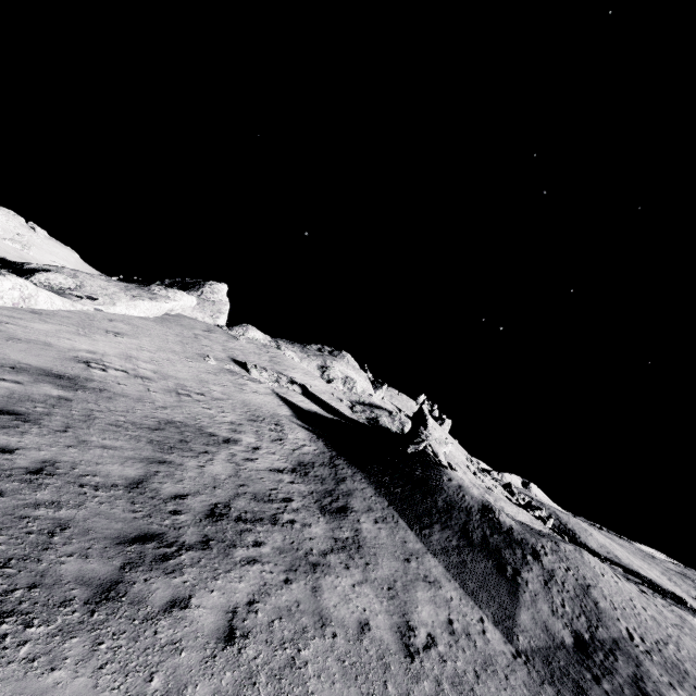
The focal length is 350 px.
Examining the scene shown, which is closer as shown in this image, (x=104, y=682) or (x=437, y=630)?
(x=104, y=682)

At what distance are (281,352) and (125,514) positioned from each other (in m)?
34.6

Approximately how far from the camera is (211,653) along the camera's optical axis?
5.40 meters

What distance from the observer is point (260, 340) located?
41844 mm

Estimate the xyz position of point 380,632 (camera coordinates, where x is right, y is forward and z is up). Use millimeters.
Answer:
(719, 7797, -6372)

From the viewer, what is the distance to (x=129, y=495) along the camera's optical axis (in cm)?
873

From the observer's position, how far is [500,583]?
12.3m

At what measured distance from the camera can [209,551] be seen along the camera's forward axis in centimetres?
787

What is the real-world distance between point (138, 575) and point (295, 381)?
2686cm

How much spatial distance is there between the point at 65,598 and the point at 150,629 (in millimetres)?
1320

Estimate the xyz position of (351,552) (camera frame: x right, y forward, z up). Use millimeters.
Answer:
(120, 10969, -6461)

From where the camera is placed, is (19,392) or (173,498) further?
(19,392)

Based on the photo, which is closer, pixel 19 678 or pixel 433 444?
pixel 19 678

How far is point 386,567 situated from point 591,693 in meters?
5.73

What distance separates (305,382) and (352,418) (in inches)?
258

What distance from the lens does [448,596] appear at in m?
10.7

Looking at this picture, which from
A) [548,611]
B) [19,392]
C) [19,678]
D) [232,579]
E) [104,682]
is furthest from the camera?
[548,611]

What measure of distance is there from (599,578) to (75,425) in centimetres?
2163

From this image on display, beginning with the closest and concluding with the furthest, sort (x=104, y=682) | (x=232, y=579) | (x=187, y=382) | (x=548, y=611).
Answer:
(x=104, y=682) → (x=232, y=579) → (x=548, y=611) → (x=187, y=382)

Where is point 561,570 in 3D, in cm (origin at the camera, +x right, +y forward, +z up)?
(888, 1446, -924)

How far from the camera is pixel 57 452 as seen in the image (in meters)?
8.94

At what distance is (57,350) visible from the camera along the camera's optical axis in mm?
15312

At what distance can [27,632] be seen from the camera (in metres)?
4.46
